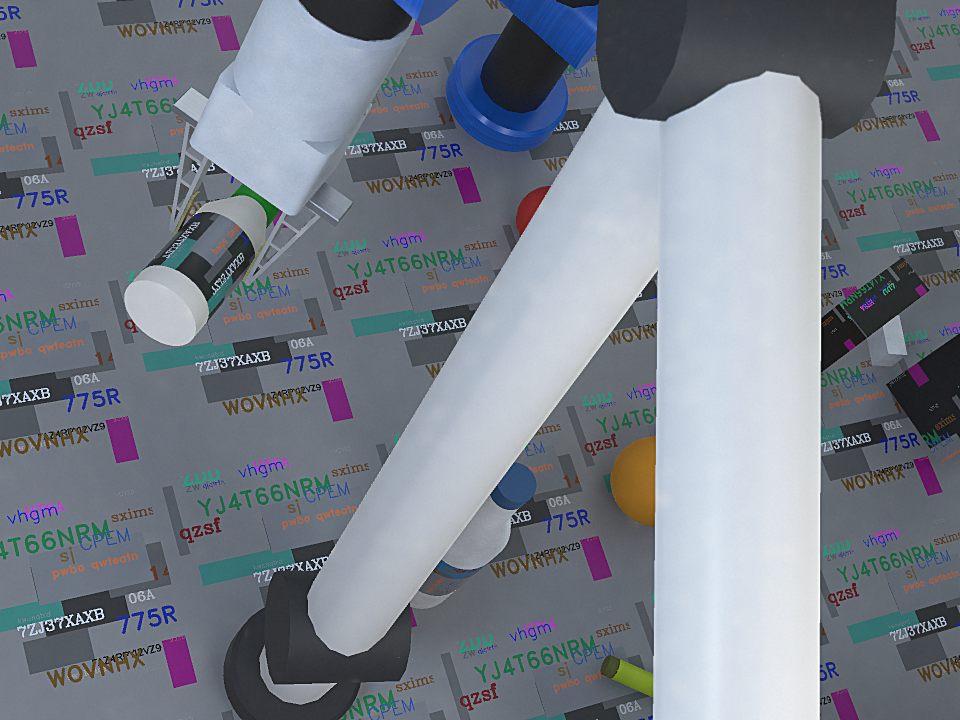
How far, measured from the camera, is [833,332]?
4.510ft

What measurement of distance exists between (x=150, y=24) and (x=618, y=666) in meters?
0.711

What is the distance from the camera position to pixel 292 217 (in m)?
0.925

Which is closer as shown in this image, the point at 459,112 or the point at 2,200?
the point at 2,200

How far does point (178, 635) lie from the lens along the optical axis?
123.2cm

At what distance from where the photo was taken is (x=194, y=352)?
1.331m

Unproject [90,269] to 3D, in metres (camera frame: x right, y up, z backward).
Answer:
(-0.327, 0.076, -1.330)

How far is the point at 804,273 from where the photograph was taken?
1.897 ft

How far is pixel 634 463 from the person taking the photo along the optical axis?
4.466ft

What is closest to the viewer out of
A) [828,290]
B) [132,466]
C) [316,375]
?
[132,466]

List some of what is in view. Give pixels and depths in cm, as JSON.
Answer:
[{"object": "block", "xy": [887, 344], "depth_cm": 154.8}]

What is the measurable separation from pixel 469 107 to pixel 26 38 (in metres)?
0.404

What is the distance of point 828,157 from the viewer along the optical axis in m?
1.660

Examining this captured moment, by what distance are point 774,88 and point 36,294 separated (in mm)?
870

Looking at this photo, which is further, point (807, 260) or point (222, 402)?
point (222, 402)

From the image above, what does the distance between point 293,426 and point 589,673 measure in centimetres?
32.5

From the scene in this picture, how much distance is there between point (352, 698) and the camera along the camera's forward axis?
4.014ft

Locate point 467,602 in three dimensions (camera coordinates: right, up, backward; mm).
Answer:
(-10, -203, -1324)
